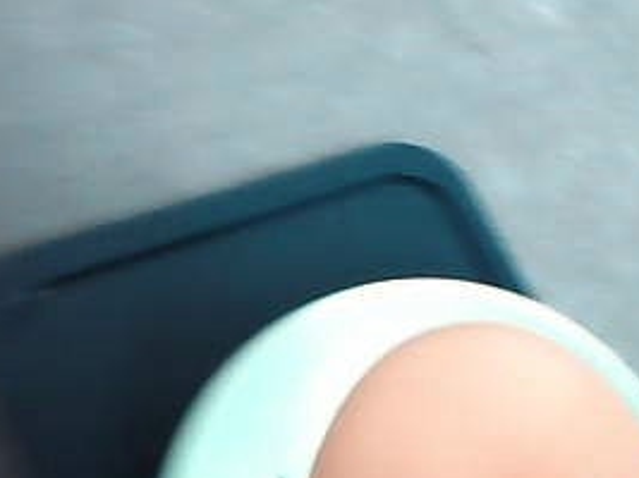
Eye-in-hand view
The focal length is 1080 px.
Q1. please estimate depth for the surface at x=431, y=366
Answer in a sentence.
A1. The photo places the surface at x=431, y=366 at a depth of 0.12 meters.

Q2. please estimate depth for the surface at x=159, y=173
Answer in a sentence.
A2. The photo places the surface at x=159, y=173 at a depth of 0.37 meters.

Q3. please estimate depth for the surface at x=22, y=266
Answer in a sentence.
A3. The photo places the surface at x=22, y=266 at a depth of 0.33 meters.

